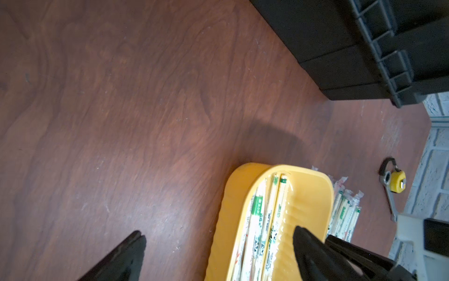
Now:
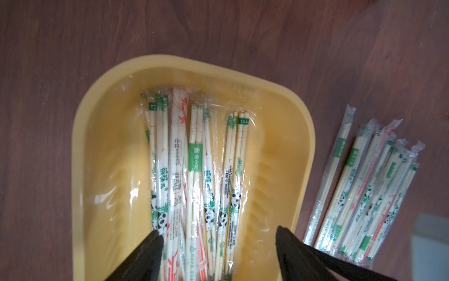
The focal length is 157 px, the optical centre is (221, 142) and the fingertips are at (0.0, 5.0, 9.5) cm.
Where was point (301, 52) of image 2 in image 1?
[283, 131]
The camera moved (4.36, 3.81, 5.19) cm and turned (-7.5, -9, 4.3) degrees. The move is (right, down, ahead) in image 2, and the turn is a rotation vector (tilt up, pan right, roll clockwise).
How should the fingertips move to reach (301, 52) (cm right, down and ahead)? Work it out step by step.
In image 1: (283, 131)
Lens distortion: small, but non-square pixels can throw off triangulation
Depth by eye ≈ 17.8 cm
Right of the camera ≈ 9.1 cm
Down from the camera ≈ -9.5 cm
Offset = (right, down, depth) - fingertips = (9.1, -9.5, 17.8) - (0.0, 5.0, 9.5) = (9.1, -14.5, 8.3) cm
If I closed now, would that point be between the fingertips? no
